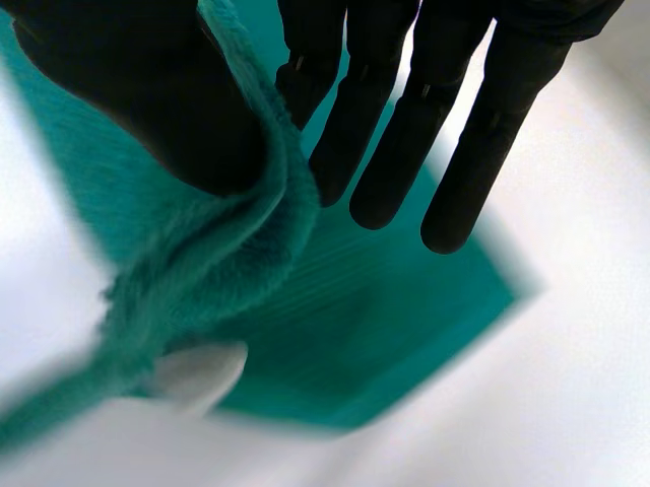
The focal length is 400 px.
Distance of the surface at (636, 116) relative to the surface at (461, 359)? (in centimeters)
45 cm
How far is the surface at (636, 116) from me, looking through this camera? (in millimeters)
501 mm
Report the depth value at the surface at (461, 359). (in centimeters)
26 cm
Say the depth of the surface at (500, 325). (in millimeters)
284 mm
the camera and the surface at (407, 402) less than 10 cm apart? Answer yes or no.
no
